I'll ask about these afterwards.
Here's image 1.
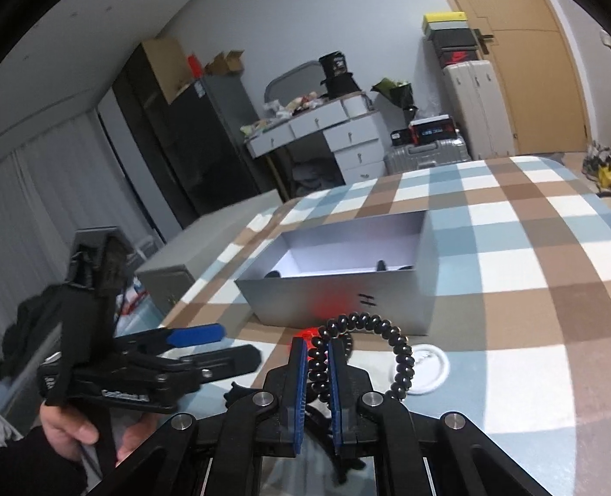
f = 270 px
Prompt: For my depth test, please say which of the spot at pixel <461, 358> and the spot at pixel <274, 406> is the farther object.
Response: The spot at pixel <461, 358>

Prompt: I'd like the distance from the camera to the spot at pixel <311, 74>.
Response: Roughly 180.6 centimetres

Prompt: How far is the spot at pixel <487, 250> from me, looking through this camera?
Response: Roughly 23.6 centimetres

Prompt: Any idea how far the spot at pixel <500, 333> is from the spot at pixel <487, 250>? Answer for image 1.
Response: Roughly 11.4 centimetres

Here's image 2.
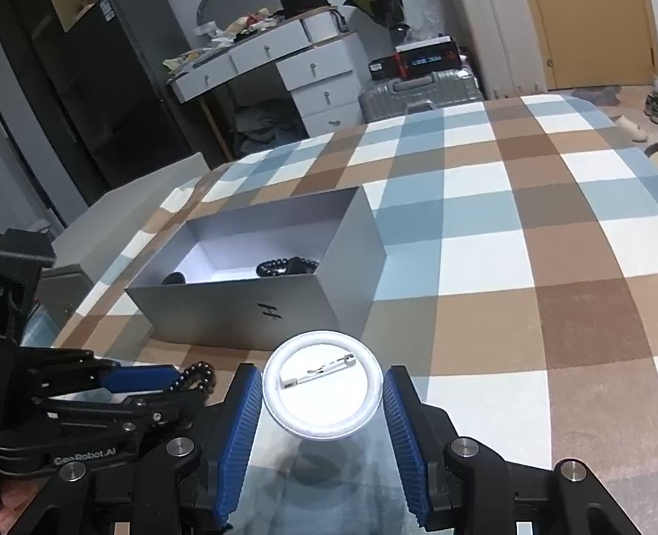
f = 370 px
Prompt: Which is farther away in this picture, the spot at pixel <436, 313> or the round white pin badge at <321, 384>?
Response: The spot at pixel <436, 313>

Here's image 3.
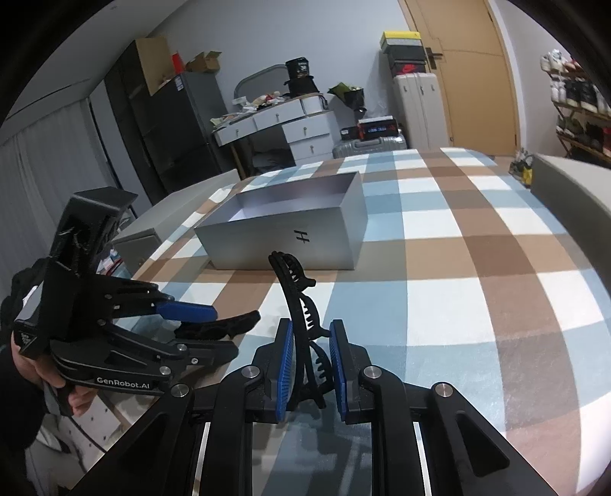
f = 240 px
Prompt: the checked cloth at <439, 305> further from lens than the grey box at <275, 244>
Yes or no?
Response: No

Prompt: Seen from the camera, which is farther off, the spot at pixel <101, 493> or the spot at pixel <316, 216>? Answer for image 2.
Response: The spot at pixel <316, 216>

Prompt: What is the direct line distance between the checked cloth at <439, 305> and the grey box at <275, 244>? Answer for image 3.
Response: Roughly 15.8 centimetres

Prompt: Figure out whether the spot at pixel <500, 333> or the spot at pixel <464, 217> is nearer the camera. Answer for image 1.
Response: The spot at pixel <500, 333>

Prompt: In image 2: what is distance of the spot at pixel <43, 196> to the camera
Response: Roughly 257.4 centimetres

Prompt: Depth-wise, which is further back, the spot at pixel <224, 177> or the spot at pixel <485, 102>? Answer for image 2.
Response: The spot at pixel <224, 177>

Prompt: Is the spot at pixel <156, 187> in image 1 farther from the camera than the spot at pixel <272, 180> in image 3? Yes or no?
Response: Yes

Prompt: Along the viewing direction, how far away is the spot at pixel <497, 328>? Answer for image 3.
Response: Roughly 12.2 centimetres

